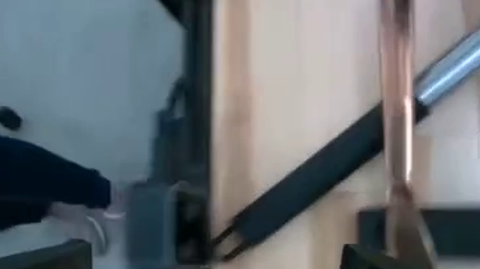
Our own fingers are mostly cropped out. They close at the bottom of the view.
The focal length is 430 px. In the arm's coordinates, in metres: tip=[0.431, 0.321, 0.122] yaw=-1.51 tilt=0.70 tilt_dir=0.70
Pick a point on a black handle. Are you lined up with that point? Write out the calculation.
Black handle: at (354, 147)
Going straight down, the gripper lands at: (313, 262)
Error right in the picture ≈ 0.025 m
Error up in the picture ≈ 0.055 m
Picture right, in the arm's axes = (cos(yaw), sin(yaw)) = (cos(-1.51), sin(-1.51)) = (0.061, -0.998)
Picture up, in the arm's axes = (-sin(yaw), cos(yaw)) = (0.998, 0.061)
Move = error right × picture right + error up × picture up = 0.025 × (0.061, -0.998) + 0.055 × (0.998, 0.061) = (0.056, -0.022) m
Target = tip + move = (0.431, 0.321) + (0.056, -0.022) = (0.487, 0.299) m
Length of the move = √(0.056² + (-0.022)²) = 0.060 m
Lined up (within 0.02 m)? 0.060 ≥ 0.02, so no
